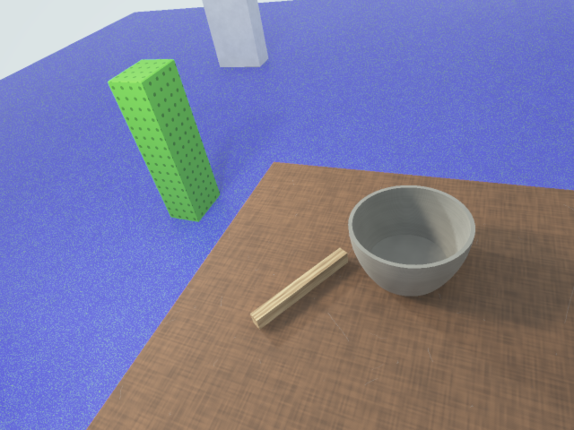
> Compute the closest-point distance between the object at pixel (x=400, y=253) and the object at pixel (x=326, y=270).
1.4 cm
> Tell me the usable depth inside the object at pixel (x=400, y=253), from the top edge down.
6.1 cm
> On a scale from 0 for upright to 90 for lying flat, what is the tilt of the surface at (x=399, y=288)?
19 deg
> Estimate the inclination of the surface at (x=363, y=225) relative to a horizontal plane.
77 deg
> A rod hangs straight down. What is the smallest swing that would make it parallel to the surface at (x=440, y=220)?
16 deg
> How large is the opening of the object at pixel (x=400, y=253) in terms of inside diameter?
11.8 cm
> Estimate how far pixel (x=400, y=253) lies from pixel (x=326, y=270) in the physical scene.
9.1 cm
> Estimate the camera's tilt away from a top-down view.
50 deg
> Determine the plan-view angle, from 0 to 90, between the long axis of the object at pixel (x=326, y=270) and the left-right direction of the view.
38 deg
